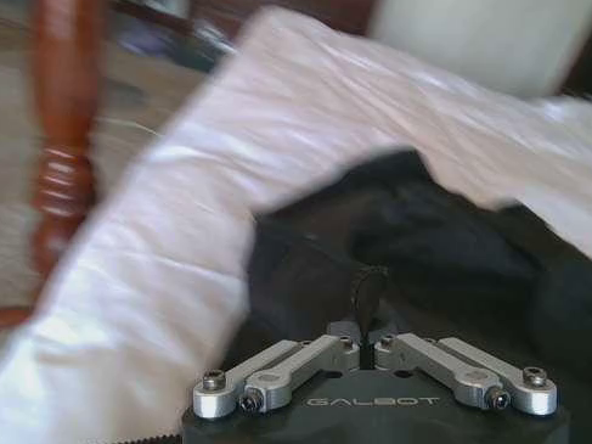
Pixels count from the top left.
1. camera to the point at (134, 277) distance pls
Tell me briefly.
41 cm.
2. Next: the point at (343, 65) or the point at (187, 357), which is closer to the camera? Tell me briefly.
The point at (187, 357).
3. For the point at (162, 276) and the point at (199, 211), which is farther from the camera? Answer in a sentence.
The point at (199, 211) is farther.
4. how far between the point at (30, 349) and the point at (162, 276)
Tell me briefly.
Estimated: 11 cm.
